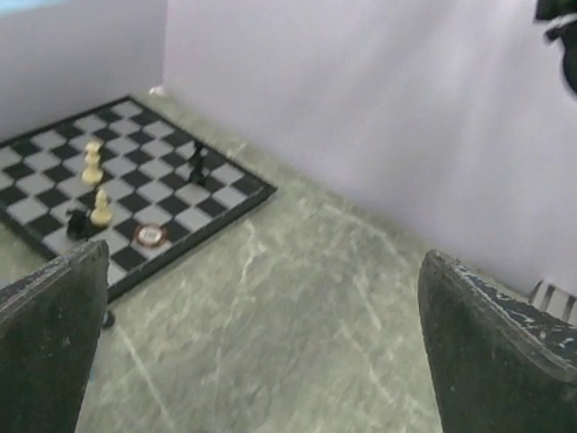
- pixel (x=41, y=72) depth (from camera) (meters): 0.825
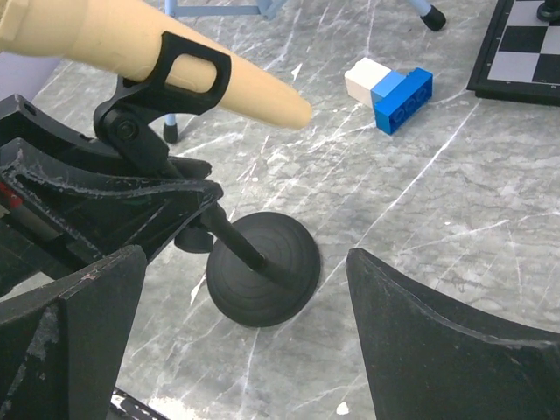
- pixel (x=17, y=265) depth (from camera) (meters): 0.183
